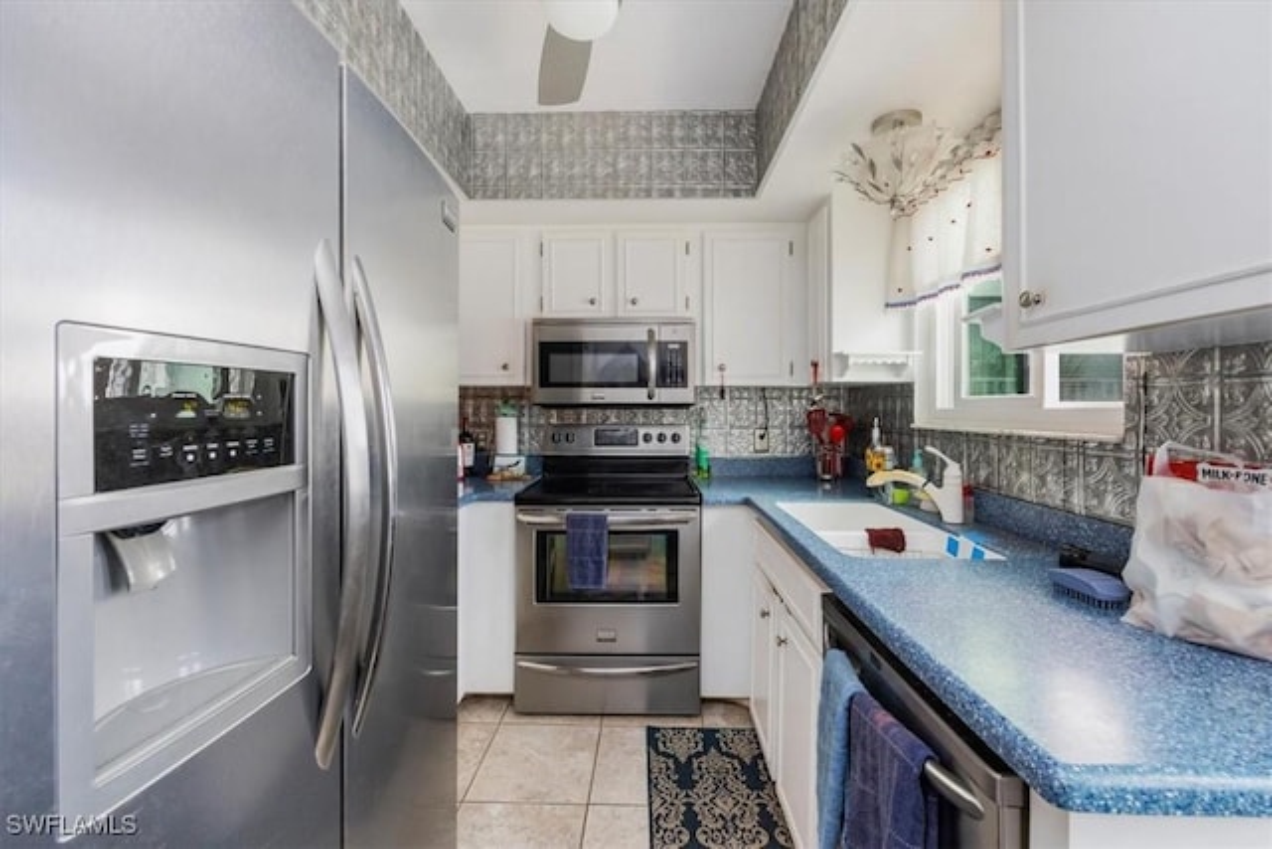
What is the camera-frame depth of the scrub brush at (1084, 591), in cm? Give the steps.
Opposite edges: (1049, 575), (1129, 598)
Physical size across the line of sight ≈ 14.5 cm
Size in pixels = √((1129 − 1049)² + (598 − 575)²) = 83 px
Focal length ≈ 580 px
Depth = focal length × physical size ÷ size in pixels = 580 × 14.5 ÷ 83 = 101.3 cm
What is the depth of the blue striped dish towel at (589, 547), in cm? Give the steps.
Opposite edges: (586, 511), (586, 592)
Physical size across the line of sight ≈ 31.9 cm
Size in pixels = 592 − 511 = 81 px
Depth = focal length × physical size ÷ size in pixels = 580 × 31.9 ÷ 81 = 228.4 cm
